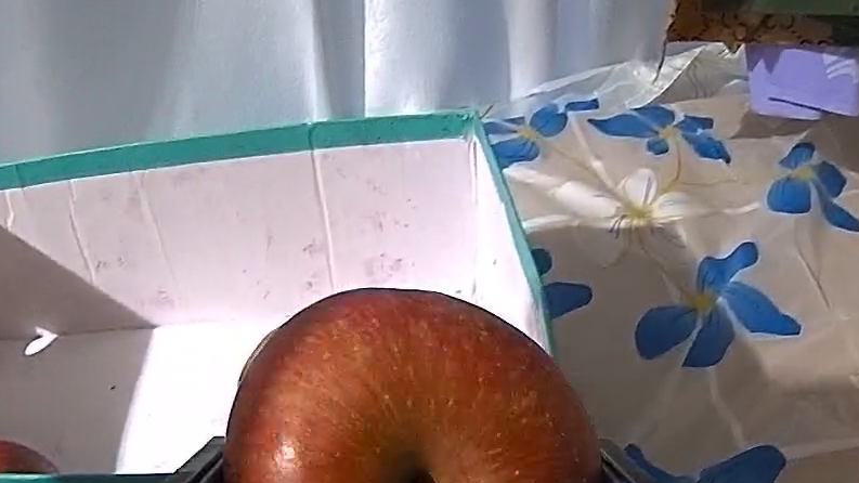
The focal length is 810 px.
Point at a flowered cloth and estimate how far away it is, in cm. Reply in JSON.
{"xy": [828, 316], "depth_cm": 39.0}
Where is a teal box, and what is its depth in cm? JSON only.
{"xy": [81, 307], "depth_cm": 41.9}
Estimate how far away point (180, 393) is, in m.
0.383
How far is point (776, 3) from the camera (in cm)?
39.9
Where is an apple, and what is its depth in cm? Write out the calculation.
Location: (412, 468)
Opposite edges: (224, 481), (600, 481)
Apparent size = 600 - 224 = 376 px
True size ≈ 5.6 cm
Depth = focal length * true size / apparent size = 810 * 5.6 / 376 = 12.1 cm
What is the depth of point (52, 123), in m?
0.542
